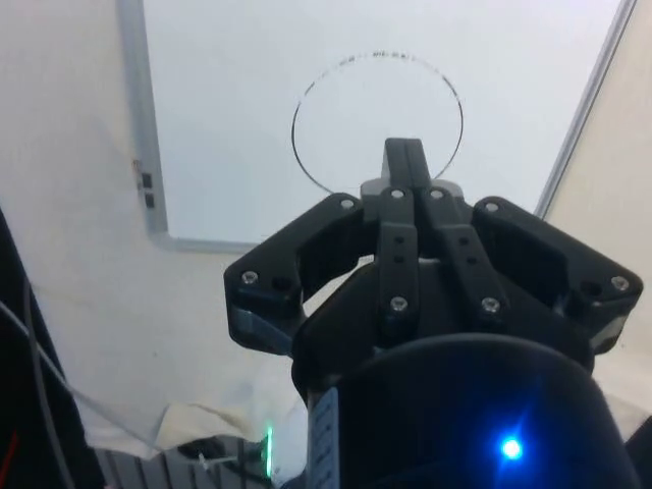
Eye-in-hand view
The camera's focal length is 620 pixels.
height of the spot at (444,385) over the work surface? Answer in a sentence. Measured up from the work surface, the spot at (444,385) is at 16.3 in.
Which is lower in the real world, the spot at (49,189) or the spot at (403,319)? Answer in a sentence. Of the spot at (49,189) and the spot at (403,319), the spot at (49,189) is lower.
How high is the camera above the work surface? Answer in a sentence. The camera is 18.9 in above the work surface.
